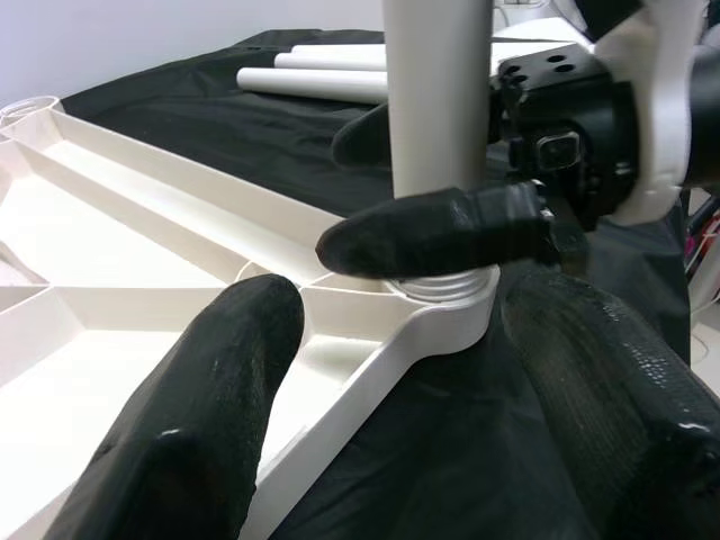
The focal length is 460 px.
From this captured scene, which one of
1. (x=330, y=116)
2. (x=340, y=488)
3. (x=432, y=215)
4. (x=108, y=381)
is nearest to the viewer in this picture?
(x=432, y=215)

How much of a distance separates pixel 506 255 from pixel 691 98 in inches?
2.68

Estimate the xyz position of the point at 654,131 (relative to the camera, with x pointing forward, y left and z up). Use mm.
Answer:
(125, -80, 38)

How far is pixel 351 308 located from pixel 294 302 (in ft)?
0.30

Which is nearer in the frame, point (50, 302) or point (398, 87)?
point (398, 87)

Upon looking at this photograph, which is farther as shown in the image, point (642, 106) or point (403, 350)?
point (403, 350)

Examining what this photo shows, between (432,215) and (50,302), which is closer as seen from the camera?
(432,215)

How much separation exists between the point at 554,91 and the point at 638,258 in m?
0.15

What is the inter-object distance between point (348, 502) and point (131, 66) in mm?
613

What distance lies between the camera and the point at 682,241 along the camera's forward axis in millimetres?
267

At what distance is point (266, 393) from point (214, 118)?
0.40 m

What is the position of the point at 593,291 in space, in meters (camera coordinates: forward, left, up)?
(0.077, -0.039, -0.004)

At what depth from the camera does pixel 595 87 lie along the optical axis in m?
0.13

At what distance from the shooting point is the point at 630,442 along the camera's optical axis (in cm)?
5.9

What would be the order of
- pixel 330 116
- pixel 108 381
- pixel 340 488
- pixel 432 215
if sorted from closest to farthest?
1. pixel 432 215
2. pixel 340 488
3. pixel 108 381
4. pixel 330 116

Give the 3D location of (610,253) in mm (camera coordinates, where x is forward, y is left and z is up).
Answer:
(248, -133, 7)

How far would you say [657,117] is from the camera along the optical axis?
0.407 ft

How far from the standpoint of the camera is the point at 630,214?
14.2 cm

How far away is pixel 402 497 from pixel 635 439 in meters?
0.11

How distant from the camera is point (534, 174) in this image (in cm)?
13.9

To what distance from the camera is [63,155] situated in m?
0.36

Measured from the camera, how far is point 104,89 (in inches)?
20.21

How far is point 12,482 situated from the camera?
0.524ft
